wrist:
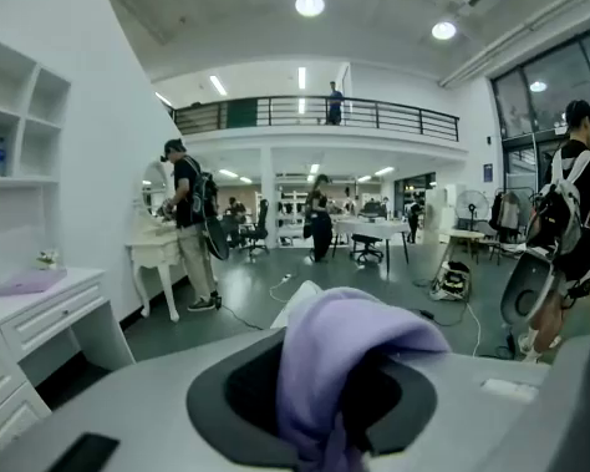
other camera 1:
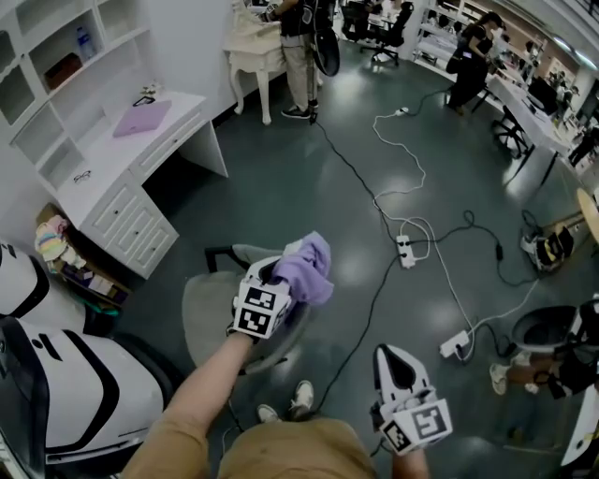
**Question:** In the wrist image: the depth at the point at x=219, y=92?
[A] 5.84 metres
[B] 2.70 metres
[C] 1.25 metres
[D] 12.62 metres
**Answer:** [A] 5.84 metres

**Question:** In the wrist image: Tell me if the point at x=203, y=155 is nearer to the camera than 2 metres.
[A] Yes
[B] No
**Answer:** [B] No

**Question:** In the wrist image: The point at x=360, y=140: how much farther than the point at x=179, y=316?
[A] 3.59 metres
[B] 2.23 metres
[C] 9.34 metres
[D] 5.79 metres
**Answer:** [B] 2.23 metres

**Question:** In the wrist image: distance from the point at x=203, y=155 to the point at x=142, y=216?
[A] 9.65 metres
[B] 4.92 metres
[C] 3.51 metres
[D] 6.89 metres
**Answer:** [C] 3.51 metres

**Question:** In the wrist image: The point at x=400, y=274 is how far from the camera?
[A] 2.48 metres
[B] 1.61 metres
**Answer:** [A] 2.48 metres

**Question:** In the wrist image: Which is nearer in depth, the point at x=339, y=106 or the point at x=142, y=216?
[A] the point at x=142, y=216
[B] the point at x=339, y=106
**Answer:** [A] the point at x=142, y=216

